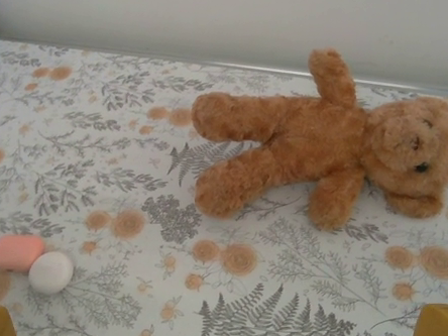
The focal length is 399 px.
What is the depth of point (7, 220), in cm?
52.1
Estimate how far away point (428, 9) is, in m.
0.55
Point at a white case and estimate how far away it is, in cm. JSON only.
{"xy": [50, 271], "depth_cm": 44.7}
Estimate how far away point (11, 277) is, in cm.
47.0
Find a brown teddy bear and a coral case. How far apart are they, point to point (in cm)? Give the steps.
Brown teddy bear: at (322, 146), depth ≈ 45.6 cm
Coral case: at (17, 251), depth ≈ 46.6 cm
Difference across the image ≈ 37.6 cm
Depth difference = 46.6 - 45.6 = 1.0 cm
Total distance = √(difference across the image² + depth difference²) = √(37.6² + 1.0²) = 37.6 cm
